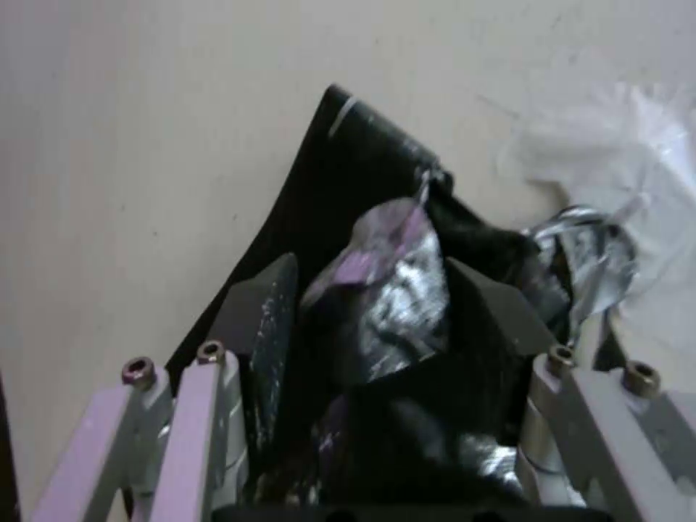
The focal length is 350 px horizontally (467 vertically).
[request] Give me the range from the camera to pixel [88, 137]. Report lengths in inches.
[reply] Roughly 17.0 in.
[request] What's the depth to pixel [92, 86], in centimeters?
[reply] Looks like 42.8 cm.
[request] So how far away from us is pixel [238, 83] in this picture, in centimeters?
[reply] About 30.6 cm.
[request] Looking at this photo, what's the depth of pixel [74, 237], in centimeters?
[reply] The depth is 44.8 cm.
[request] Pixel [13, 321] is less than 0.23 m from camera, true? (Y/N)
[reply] N.
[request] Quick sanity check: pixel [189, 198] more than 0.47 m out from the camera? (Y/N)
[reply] N.
